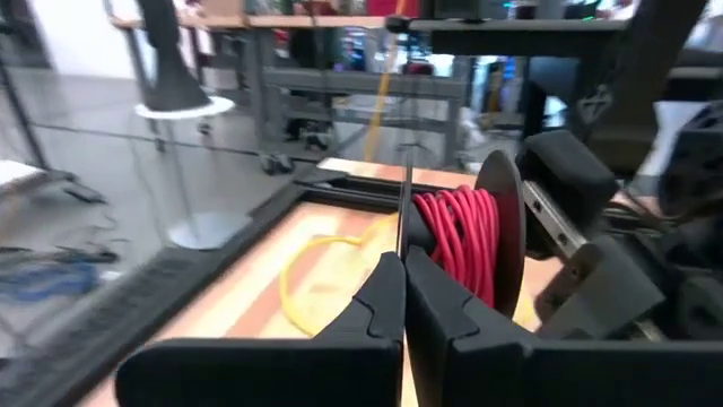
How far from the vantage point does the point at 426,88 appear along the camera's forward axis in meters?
1.956

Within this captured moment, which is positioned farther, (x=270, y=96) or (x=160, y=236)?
(x=270, y=96)

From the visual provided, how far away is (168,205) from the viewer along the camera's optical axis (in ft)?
6.975

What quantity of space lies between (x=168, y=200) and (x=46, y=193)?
0.781 meters

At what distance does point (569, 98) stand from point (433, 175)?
0.409 m

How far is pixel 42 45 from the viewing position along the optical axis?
4.130 meters

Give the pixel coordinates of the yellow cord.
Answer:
(285, 287)

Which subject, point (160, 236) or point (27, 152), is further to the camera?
point (27, 152)

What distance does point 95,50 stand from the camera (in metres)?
4.217

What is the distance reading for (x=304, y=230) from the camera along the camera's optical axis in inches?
18.78

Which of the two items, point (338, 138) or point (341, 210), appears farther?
point (338, 138)

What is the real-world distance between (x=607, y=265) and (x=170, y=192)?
2.505 m

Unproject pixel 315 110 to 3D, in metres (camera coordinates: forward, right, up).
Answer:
(2.620, -0.349, 0.694)

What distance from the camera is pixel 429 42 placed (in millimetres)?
758

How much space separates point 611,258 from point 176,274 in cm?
37.0

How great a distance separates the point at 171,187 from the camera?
2357 millimetres

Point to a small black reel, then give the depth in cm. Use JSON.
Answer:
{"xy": [463, 243], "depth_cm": 12.5}

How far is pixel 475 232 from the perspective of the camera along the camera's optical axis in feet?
0.406

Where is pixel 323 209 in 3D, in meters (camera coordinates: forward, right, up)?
(0.529, -0.059, -0.004)
